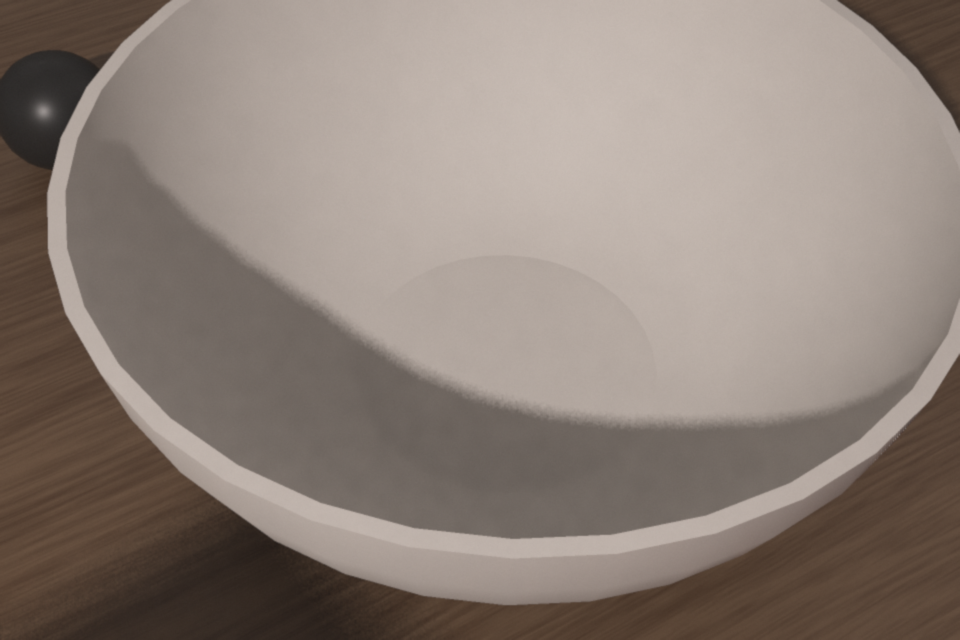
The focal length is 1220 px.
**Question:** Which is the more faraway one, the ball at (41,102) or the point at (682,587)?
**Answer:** ball at (41,102)

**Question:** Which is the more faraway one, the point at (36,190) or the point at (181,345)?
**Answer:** point at (36,190)

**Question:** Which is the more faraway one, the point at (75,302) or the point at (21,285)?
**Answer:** point at (21,285)

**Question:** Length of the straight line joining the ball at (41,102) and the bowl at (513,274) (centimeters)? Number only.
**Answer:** 11.7

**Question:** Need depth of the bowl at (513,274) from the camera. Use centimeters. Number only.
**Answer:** 28.2

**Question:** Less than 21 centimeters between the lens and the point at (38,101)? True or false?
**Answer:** False

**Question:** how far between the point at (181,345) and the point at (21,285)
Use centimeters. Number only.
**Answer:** 6.8

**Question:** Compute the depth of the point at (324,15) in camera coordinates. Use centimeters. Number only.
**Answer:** 27.2

